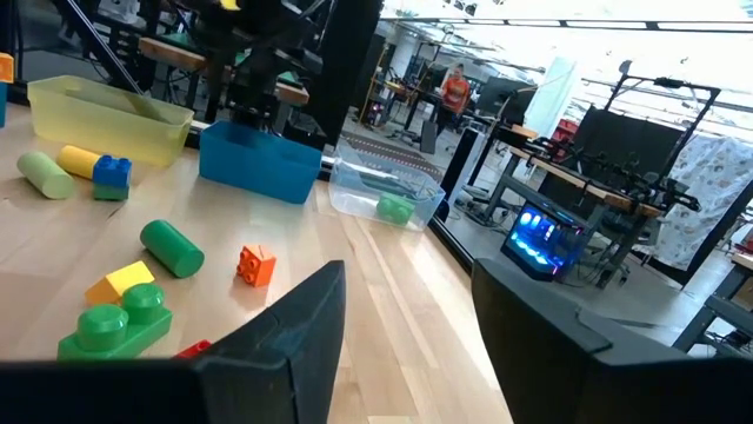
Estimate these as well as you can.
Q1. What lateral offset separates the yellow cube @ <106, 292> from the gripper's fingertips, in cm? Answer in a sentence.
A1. The sideways correction needed to align the end effector with the yellow cube @ <106, 292> is 20.1 cm to the left.

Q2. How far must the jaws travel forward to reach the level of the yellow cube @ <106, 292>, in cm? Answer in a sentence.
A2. Projected onto the approach axis, the distance from the fingertips to the yellow cube @ <106, 292> comes to 14.2 cm.

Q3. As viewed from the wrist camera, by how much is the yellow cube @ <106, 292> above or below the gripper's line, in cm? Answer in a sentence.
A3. The gripper's vertical error to the yellow cube @ <106, 292>, expressed in its own frame, is 9.6 cm down.

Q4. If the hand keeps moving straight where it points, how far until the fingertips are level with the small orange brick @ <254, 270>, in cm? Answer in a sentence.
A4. In the pointing direction, the distance still to close between the jaws and the small orange brick @ <254, 270> is 23.7 cm.

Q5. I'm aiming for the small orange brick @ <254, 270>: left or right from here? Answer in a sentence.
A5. To reach the small orange brick @ <254, 270>, the hand has to go left.

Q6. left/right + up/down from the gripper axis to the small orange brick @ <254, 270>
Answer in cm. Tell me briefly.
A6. Shift 12.3 cm to the left and 13.0 cm down.

